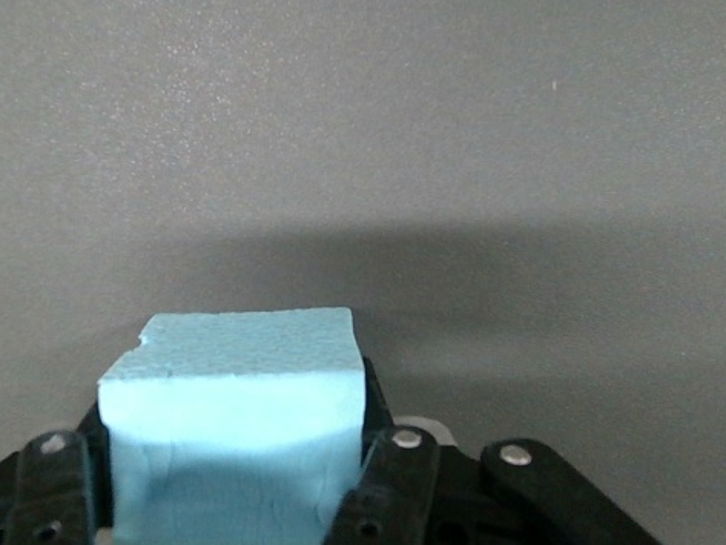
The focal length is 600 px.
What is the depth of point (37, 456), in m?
0.11
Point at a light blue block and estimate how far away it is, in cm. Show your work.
Pixel: (231, 413)
Opposite edges: (109, 429), (361, 429)
Size in pixels = 361 - 109 = 252 px
Physical size: about 5.1 cm
Distance = focal length * physical size / size in pixels = 600 * 5.1 / 252 = 12.1 cm
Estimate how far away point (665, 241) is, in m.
0.17
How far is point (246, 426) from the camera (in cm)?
12.2
